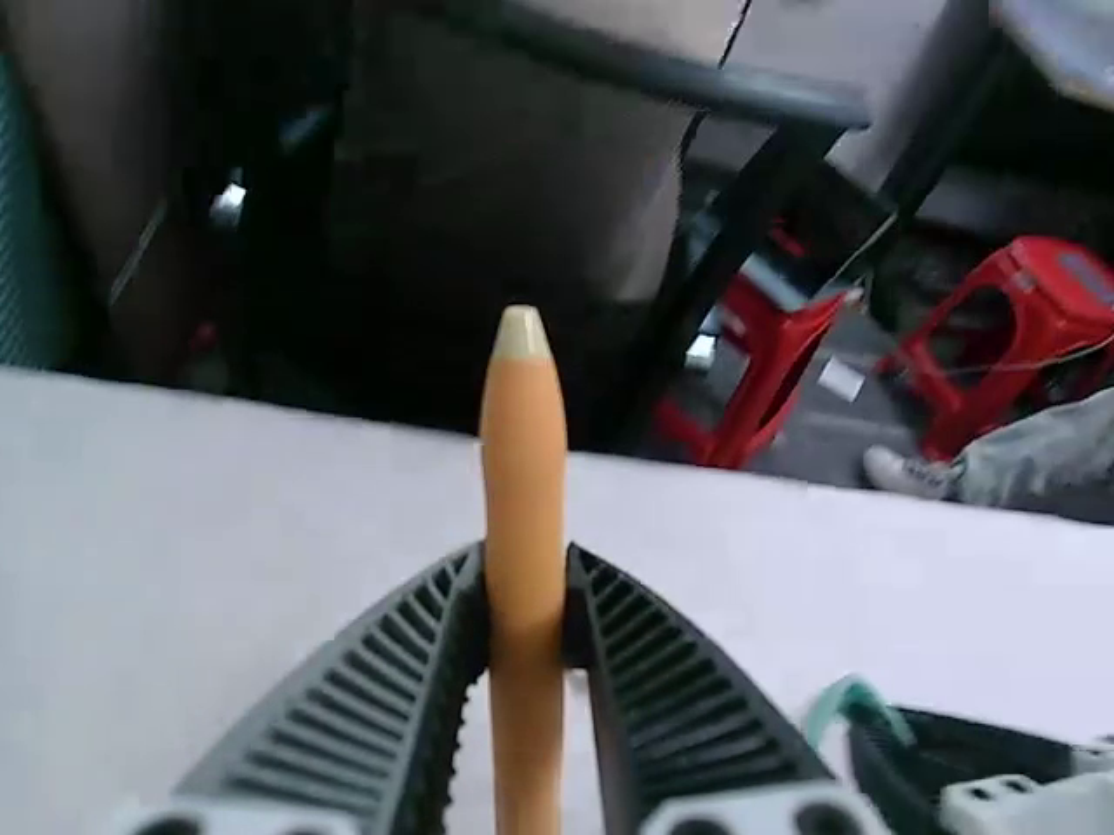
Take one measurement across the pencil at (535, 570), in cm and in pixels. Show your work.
Actual size ≈ 1.2 cm
Edges: (484, 570), (564, 570)
Apparent size = 564 - 484 = 80 px
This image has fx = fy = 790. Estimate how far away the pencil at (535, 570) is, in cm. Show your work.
Distance from the camera = focal length * actual size / apparent size = 790 * 1.2 / 80 = 11.8 cm
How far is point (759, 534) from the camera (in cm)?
52.0
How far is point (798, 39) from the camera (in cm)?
199.1
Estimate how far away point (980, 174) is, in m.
2.136
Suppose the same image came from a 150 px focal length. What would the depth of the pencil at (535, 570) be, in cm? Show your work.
Distance from the camera = focal length * actual size / apparent size = 150 * 1.2 / 80 = 2.2 cm
